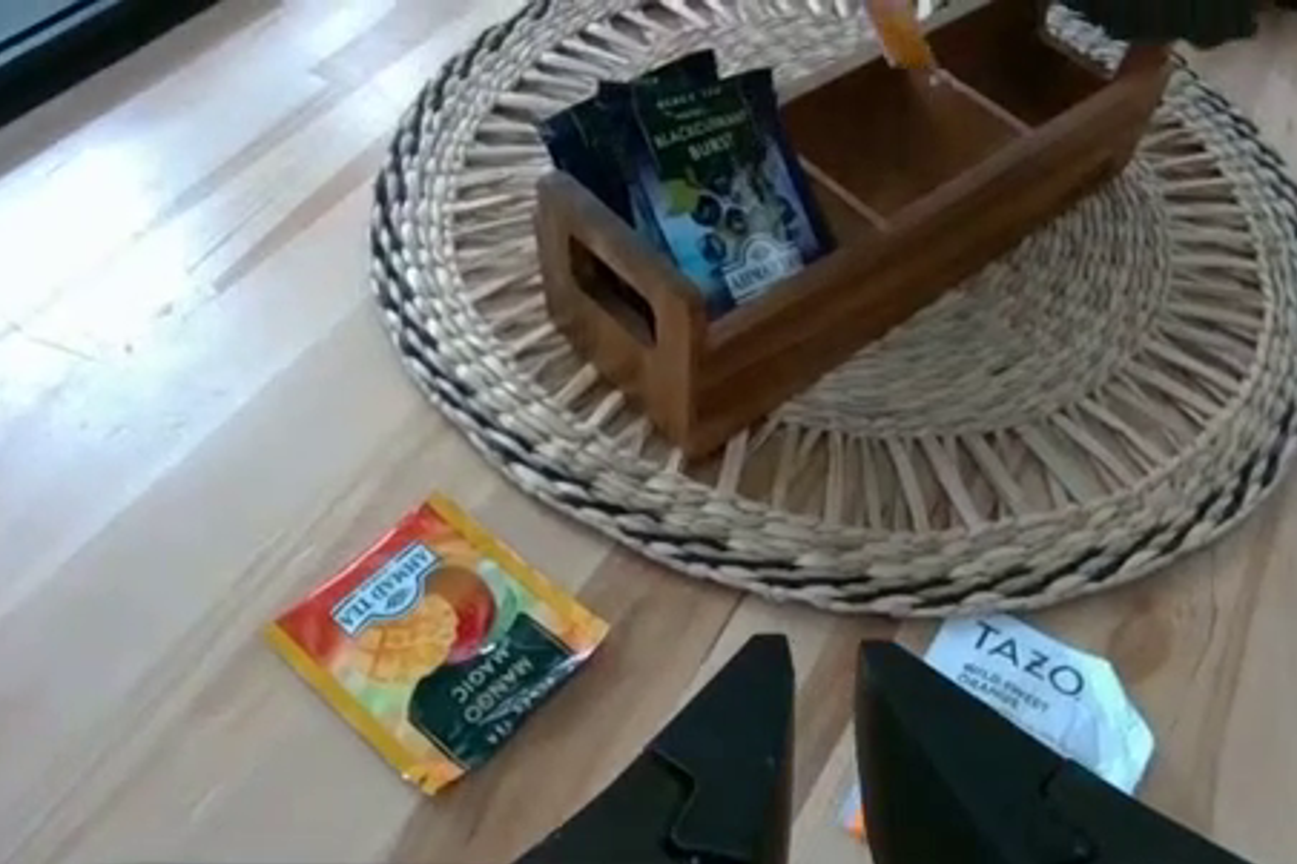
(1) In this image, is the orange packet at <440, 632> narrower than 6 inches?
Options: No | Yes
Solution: Yes
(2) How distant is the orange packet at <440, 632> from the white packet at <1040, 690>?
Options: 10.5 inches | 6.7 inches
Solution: 6.7 inches
